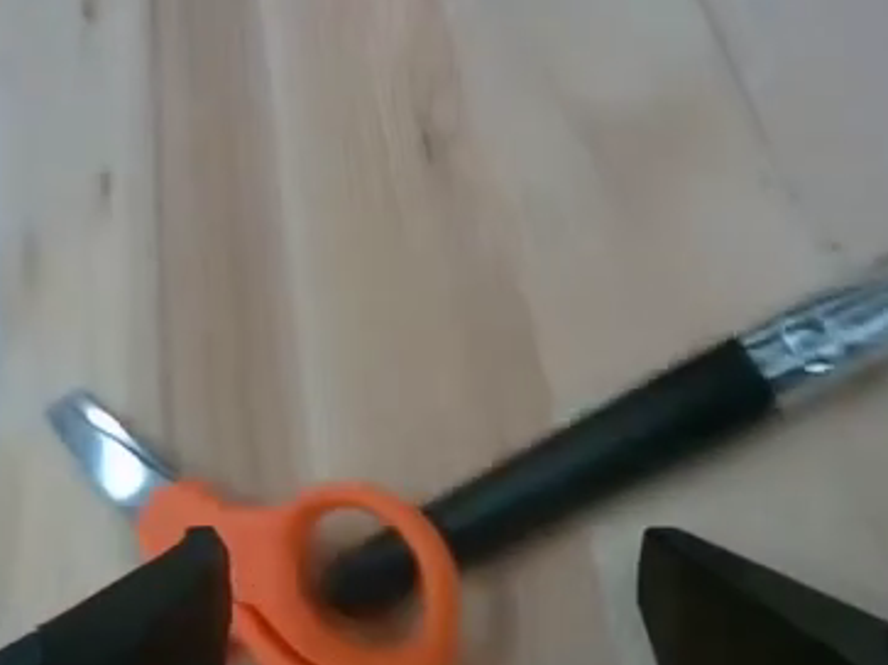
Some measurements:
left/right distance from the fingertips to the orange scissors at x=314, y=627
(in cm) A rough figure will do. 2 to the left
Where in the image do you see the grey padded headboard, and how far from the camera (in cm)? Grey padded headboard not found
